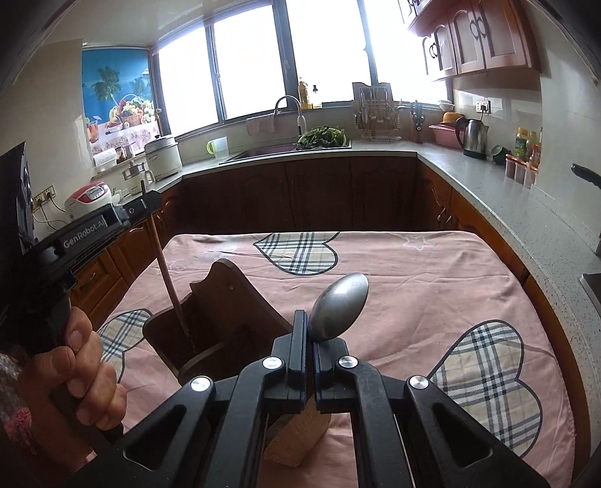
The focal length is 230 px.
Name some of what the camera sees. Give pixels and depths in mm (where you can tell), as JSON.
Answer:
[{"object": "chopstick", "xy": [169, 280], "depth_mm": 176}, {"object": "pink cloth", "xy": [413, 282], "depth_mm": 350}, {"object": "kettle", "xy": [474, 137], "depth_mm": 876}, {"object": "sink", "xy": [263, 152]}, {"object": "rice cooker", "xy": [92, 195]}, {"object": "metal spoon", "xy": [340, 306], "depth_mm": 97}]

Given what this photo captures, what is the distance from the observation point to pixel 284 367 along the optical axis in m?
0.08

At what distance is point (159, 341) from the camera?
16.4cm

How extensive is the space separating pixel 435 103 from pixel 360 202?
3.897ft

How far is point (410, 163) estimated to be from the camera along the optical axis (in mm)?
1043

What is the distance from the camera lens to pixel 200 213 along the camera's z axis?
1.45 m

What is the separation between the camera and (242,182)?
1.28m

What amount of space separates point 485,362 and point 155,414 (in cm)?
32.5

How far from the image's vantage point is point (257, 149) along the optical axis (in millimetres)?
1624

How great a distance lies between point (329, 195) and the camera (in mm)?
1255

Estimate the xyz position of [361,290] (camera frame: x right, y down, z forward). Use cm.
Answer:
(2.6, 1.5, 10.2)

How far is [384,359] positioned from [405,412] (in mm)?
213

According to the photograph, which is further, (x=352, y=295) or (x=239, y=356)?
(x=239, y=356)

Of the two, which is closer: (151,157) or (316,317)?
(316,317)

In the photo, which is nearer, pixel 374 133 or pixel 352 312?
pixel 352 312

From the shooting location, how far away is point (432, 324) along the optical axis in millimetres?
277

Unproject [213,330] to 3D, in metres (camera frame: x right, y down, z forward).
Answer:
(-0.081, 0.065, 0.187)

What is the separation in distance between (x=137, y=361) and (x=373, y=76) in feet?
6.83
